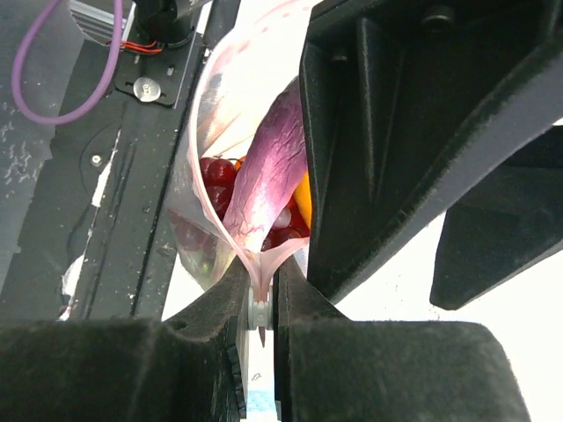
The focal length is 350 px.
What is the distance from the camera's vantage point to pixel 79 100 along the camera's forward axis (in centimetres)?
38.0

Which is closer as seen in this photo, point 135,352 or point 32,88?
point 135,352

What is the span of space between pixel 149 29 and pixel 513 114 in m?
0.420

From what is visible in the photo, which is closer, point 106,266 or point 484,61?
point 484,61

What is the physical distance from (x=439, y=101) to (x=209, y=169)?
0.597 feet

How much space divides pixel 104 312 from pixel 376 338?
402mm

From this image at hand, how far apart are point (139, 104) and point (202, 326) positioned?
0.396 m

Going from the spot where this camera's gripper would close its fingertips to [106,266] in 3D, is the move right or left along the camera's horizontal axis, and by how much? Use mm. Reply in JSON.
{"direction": "left", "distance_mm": 187}

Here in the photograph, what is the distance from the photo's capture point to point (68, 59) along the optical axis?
15.02 inches

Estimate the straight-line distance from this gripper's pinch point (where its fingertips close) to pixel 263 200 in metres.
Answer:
0.053

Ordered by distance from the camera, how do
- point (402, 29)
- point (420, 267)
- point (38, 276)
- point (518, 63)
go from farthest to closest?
point (420, 267), point (38, 276), point (402, 29), point (518, 63)

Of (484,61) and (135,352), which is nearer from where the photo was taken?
(135,352)

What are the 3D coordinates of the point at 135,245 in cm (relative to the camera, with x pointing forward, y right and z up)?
(38.6, -16.7, -3.6)

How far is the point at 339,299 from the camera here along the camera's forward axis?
4.14 inches

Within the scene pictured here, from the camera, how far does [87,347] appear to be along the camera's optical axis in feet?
0.105

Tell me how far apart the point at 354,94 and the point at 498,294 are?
0.587m

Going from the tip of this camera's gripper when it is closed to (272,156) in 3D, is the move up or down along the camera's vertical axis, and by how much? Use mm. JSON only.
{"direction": "up", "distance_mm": 50}

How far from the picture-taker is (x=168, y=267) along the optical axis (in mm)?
396

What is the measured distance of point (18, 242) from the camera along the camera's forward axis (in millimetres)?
347

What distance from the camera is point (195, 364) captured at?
46 millimetres

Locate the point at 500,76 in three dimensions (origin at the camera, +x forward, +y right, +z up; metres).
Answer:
(0.064, 0.041, 0.026)

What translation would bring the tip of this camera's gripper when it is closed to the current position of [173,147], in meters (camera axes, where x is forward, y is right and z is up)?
(0.264, -0.127, 0.099)

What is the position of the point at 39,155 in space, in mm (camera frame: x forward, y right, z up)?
(362, -261, 62)

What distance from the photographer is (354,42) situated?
9.7 centimetres

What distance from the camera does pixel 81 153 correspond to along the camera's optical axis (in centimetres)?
37.6

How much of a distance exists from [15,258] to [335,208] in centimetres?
37.9

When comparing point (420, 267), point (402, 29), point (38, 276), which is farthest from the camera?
point (420, 267)
